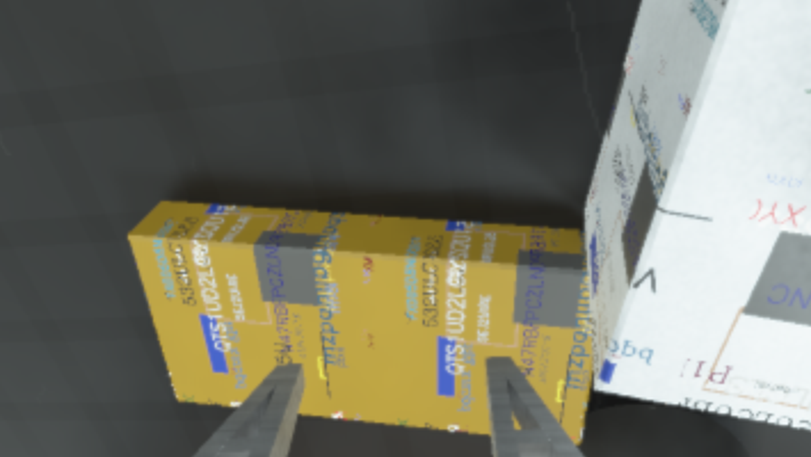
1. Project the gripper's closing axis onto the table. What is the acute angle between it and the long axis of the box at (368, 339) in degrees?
2
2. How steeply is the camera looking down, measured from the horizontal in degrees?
58
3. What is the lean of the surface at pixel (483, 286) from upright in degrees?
90
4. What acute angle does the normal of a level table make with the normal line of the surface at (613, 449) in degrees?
90
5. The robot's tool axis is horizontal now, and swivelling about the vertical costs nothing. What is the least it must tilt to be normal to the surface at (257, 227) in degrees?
0
